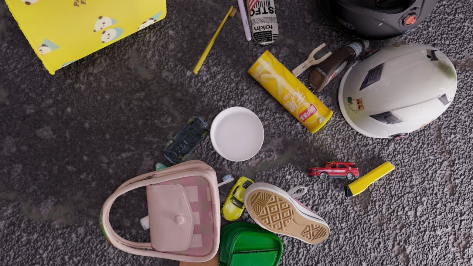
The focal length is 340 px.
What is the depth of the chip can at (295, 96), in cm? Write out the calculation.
Edges: (256, 59), (324, 124)
Actual size across the line of sight: about 21.8 cm
Size in the image = sqrt((324 - 256)^2 + (124 - 59)^2) = 94 px
Depth = focal length * actual size / size in the image = 340 * 21.8 / 94 = 78.9 cm
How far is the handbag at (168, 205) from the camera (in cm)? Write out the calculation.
Edges: (99, 215), (220, 215)
Actual size across the line of sight: about 24.3 cm
Size in the image = 220 - 99 = 121 px
Depth = focal length * actual size / size in the image = 340 * 24.3 / 121 = 68.3 cm
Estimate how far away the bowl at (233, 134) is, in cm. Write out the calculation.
Edges: (237, 106), (237, 161)
Actual size across the line of sight: about 12.3 cm
Size in the image = 161 - 106 = 55 px
Depth = focal length * actual size / size in the image = 340 * 12.3 / 55 = 76.0 cm
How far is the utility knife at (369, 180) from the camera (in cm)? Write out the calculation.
Edges: (344, 194), (392, 164)
Actual size across the line of sight: about 13.9 cm
Size in the image = sqrt((392 - 344)^2 + (194 - 164)^2) = 57 px
Depth = focal length * actual size / size in the image = 340 * 13.9 / 57 = 82.9 cm
